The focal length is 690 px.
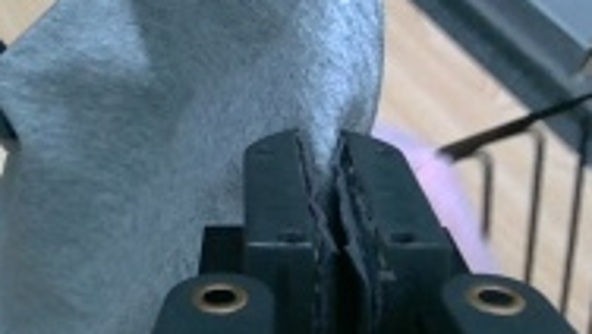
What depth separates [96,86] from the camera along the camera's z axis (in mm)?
177

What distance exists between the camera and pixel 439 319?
0.232 feet

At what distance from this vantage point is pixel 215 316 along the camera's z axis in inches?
2.63

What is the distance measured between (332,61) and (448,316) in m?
0.062

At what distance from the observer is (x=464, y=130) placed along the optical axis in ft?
1.795

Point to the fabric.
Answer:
[177, 111]

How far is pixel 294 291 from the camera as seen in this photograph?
0.078m

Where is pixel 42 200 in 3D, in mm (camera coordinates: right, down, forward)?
(-70, 9, 185)

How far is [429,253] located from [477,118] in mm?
501

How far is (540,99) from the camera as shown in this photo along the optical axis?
1501 mm

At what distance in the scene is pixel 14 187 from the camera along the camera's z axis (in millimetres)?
191

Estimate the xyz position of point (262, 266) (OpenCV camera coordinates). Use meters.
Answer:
(-0.004, 0.011, 0.078)

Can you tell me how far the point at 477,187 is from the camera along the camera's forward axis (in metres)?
0.512
